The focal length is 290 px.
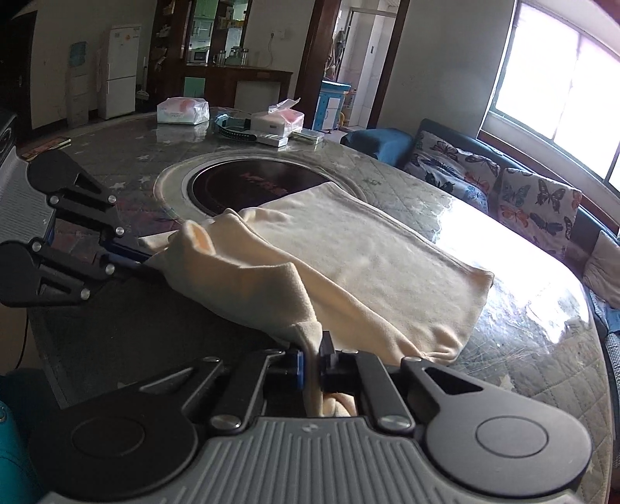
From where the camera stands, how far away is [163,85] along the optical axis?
10.576 feet

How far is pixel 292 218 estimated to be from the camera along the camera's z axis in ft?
1.14

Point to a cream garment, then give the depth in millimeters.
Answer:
(372, 260), 307 millimeters

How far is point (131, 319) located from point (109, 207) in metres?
0.09

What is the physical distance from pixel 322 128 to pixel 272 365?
3682 millimetres

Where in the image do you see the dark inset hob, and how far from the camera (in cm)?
[248, 186], 40.7 cm

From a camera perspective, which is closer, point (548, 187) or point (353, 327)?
point (353, 327)

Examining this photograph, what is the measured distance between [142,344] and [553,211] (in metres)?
2.09

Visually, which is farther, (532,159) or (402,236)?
(532,159)

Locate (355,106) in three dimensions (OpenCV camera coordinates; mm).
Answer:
(711, -2544, 3966)

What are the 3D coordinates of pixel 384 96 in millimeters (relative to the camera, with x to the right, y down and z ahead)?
(588, -1358, 1917)

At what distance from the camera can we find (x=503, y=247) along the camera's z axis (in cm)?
43.4

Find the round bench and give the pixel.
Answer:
(550, 372)

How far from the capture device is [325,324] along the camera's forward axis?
8.16 inches

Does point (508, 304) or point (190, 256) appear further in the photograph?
point (508, 304)

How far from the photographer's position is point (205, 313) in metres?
0.21

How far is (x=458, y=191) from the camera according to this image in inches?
59.01

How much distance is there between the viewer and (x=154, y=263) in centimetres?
20.4

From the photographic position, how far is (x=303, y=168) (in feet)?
1.64

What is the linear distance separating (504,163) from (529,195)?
285 mm
